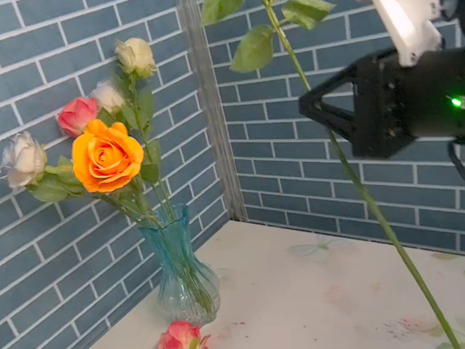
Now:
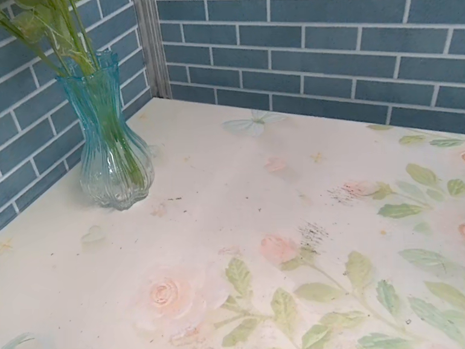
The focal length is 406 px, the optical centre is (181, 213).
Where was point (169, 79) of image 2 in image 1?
[244, 202]
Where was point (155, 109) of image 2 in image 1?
[229, 232]
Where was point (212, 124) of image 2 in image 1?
[279, 248]
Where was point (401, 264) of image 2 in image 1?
out of view
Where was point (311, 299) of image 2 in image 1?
out of view
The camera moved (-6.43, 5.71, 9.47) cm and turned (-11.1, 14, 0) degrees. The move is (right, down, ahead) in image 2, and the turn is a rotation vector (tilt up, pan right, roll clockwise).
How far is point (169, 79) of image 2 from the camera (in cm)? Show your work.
Match in image 1: (244, 202)
Lens distortion: small, but non-square pixels can throw off triangulation
Depth ≈ 87.7 cm
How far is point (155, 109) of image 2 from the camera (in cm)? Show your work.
Match in image 1: (229, 232)
Lens distortion: small, but non-square pixels can throw off triangulation
Depth ≈ 83.0 cm
